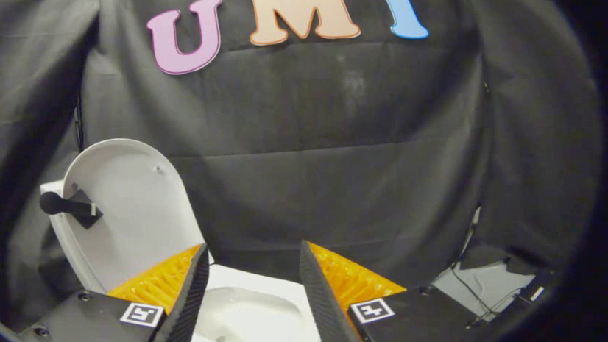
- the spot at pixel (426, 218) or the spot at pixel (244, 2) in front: The spot at pixel (244, 2).
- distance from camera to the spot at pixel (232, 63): 634 mm.
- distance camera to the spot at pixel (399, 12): 584 mm.
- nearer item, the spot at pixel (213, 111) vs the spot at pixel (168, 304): The spot at pixel (168, 304).
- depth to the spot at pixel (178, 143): 704 mm.
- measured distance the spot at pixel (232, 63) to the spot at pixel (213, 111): 182 mm.
